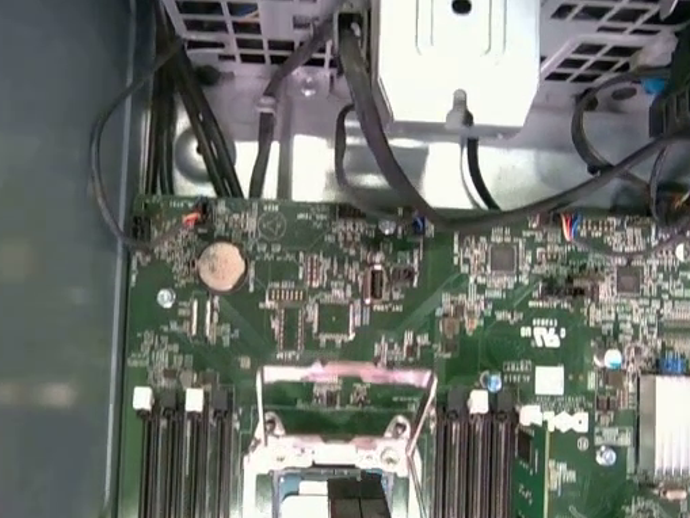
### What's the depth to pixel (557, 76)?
About 0.251 meters.

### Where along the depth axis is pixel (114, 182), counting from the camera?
Roughly 0.213 meters.

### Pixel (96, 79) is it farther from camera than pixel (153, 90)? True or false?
False.

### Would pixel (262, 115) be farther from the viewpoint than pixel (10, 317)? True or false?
True.

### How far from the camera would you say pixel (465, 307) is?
It's roughly 0.238 meters from the lens.

